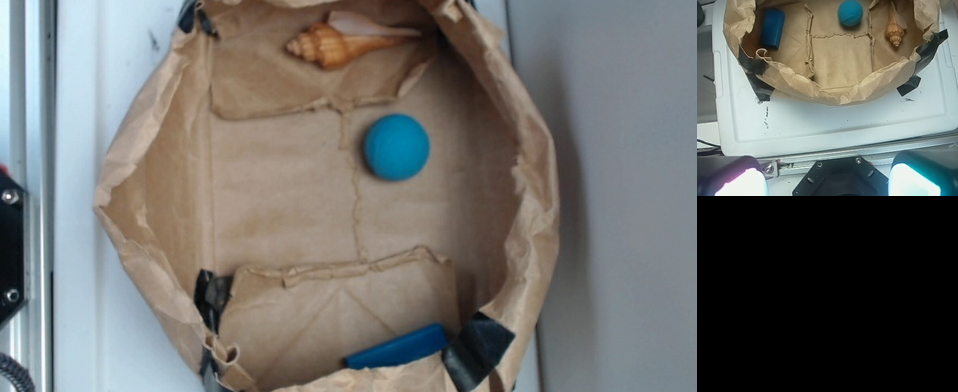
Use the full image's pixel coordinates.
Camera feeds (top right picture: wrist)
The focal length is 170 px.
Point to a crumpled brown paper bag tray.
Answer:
(834,91)

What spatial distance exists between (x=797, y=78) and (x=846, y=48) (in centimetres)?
16.4

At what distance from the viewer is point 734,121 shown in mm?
288

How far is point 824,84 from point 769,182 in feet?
0.62

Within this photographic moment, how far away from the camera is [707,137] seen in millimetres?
294

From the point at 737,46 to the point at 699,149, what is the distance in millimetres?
241

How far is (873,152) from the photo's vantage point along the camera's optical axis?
279mm

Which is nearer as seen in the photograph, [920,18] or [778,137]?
[920,18]

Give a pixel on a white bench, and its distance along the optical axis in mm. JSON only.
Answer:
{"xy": [834, 125], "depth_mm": 286}

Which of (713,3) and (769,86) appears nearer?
(769,86)

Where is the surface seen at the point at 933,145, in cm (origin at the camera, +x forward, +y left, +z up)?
(28.3, -17.9, -7.9)

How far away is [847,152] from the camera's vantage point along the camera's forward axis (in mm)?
280

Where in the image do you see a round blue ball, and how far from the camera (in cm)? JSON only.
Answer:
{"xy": [850, 13], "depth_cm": 27.8}

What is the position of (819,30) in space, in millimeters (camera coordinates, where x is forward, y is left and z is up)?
(306, 15, 119)

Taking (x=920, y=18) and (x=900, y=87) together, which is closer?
(x=920, y=18)

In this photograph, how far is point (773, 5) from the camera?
30.4cm

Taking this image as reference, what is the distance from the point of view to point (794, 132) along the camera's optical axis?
285mm

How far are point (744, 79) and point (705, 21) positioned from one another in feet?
0.51

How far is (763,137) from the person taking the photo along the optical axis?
0.934 feet

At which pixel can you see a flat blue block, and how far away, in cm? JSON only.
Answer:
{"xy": [771, 27], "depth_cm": 28.9}

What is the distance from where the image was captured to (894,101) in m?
0.29
